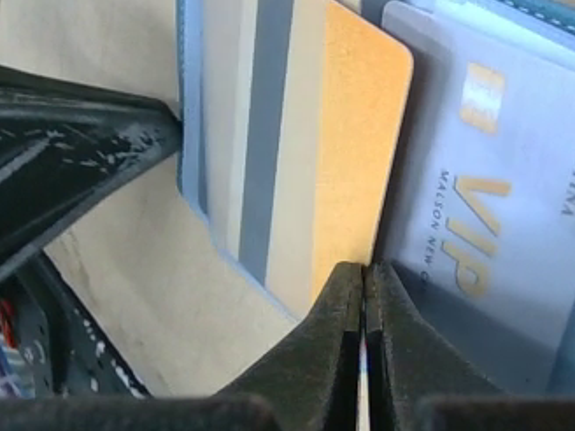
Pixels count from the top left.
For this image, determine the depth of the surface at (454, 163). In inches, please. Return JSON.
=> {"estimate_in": 4.8}
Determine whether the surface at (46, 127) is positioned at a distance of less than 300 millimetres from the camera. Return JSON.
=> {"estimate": true}
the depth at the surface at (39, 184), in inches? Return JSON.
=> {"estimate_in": 8.1}
